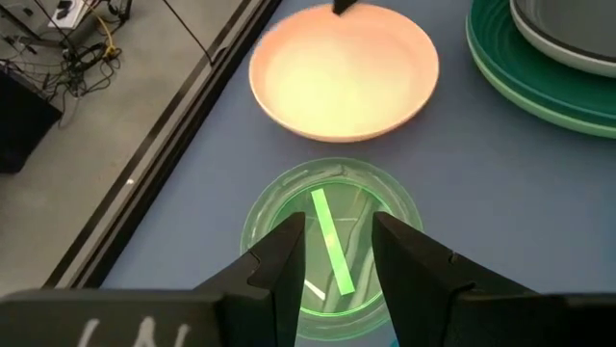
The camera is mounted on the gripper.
Vertical direction from the gripper's centerline to the lime plate @ (331, 239) in wrist view:
down
gripper approach offset of the lime plate @ (331, 239) (cm):
14.7
